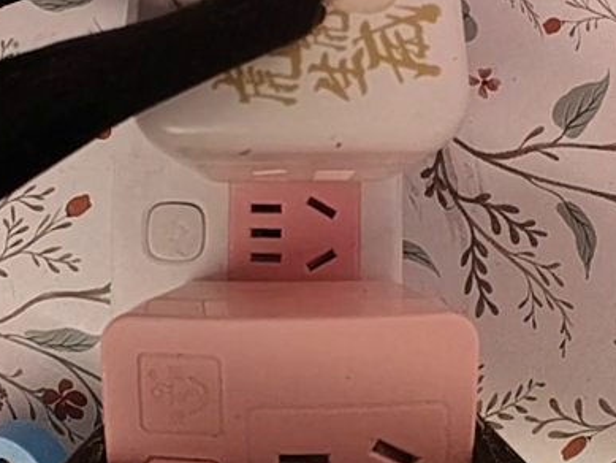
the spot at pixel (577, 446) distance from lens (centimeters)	17.0
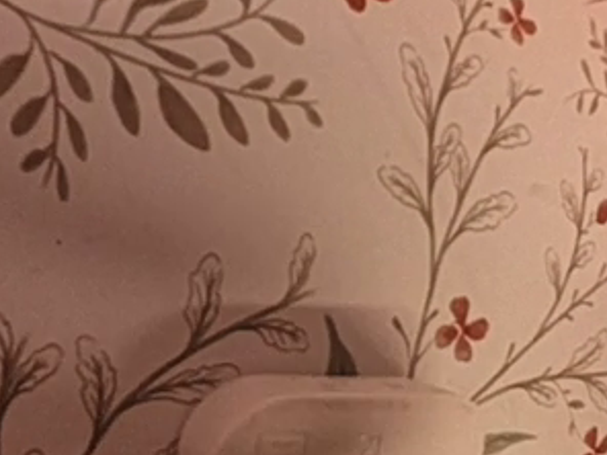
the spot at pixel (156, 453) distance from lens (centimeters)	11.5
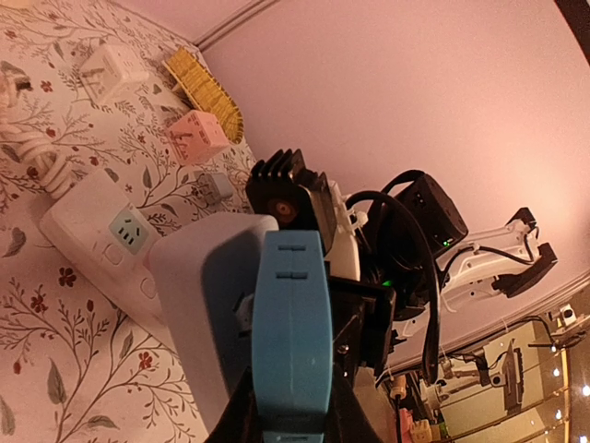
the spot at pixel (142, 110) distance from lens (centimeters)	38.5
